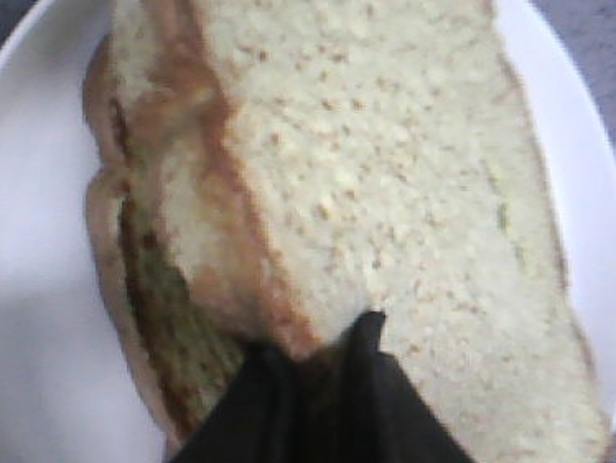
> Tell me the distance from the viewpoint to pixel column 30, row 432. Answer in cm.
Pixel column 30, row 432 sits 16.2 cm from the camera.
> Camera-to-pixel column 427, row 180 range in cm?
The distance between the camera and pixel column 427, row 180 comes out to 13.8 cm.
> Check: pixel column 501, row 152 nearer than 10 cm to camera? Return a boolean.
False
